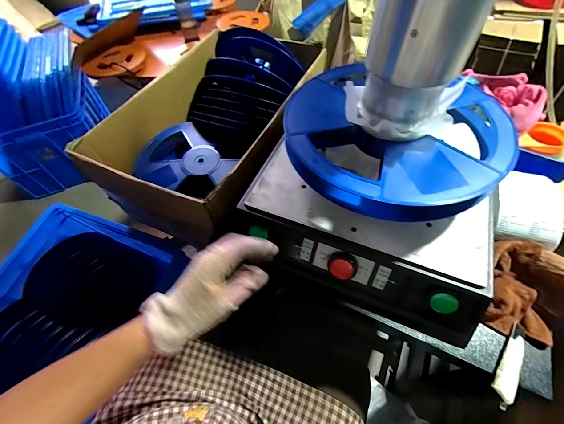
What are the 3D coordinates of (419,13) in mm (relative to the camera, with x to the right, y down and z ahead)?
(140, -202, 270)

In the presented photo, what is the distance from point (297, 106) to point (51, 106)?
151.7cm

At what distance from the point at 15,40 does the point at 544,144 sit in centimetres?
208.0

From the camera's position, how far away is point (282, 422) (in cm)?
48.2

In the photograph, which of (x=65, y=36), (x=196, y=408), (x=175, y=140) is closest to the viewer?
(x=196, y=408)

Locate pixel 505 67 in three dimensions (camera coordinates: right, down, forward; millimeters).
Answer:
(941, -611, 1118)

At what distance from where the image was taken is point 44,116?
1357 mm

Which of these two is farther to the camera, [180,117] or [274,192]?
[180,117]

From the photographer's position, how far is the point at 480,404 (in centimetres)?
70.5

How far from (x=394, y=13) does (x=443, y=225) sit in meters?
0.285

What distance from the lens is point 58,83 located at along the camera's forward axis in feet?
3.918

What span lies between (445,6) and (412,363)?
94.8cm

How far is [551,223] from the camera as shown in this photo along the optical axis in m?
0.413

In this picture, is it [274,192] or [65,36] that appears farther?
[65,36]

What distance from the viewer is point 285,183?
460 mm

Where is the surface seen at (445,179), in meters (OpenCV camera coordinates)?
(0.207, -0.041, 0.335)

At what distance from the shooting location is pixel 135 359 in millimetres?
298

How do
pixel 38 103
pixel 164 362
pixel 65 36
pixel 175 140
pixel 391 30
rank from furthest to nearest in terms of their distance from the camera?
pixel 65 36
pixel 38 103
pixel 175 140
pixel 164 362
pixel 391 30

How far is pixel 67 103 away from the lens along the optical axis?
125.9 centimetres

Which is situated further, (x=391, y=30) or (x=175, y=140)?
(x=175, y=140)

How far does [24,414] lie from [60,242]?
76.9cm

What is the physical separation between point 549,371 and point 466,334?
116 mm

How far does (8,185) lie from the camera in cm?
156.6
